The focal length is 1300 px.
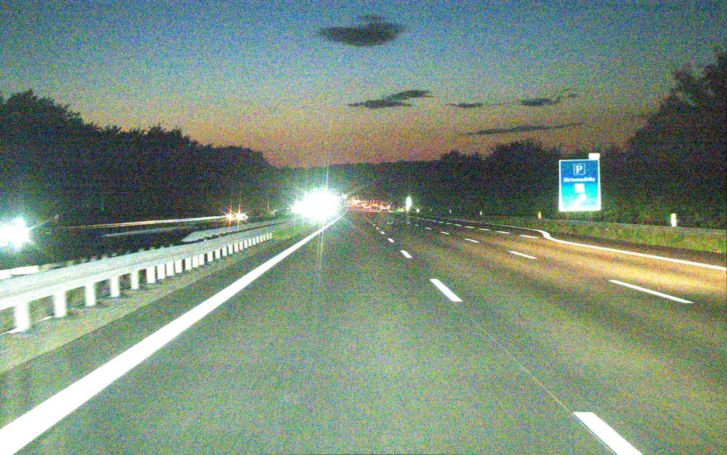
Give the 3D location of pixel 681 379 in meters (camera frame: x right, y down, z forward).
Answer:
(2.91, 1.41, 11.79)

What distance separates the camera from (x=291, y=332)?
15797 mm

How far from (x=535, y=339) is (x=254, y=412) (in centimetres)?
611

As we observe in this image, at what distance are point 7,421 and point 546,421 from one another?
12.7ft

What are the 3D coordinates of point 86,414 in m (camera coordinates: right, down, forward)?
(-2.05, 1.42, 9.65)

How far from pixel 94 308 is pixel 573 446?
1209 centimetres

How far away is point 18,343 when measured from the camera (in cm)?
1458

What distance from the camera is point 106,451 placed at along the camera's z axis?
815cm

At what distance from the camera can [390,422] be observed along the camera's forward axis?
926 centimetres

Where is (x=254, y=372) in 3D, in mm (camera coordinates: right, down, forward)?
(-984, 1375, 12002)

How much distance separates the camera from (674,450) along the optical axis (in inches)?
327

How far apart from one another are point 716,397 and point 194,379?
4.46 meters

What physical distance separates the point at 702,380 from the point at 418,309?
7.64m

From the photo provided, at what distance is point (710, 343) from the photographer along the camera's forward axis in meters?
14.7

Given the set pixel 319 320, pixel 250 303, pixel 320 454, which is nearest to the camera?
pixel 320 454

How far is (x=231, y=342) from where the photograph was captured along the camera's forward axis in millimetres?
14607

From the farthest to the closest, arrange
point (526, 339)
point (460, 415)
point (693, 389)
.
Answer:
point (526, 339)
point (693, 389)
point (460, 415)

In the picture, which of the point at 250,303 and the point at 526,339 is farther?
the point at 250,303

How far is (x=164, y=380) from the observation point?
11.5 meters

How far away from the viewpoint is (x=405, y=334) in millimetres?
15418

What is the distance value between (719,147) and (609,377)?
4824 centimetres

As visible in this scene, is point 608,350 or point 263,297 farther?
point 263,297

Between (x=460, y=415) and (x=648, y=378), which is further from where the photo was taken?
(x=648, y=378)
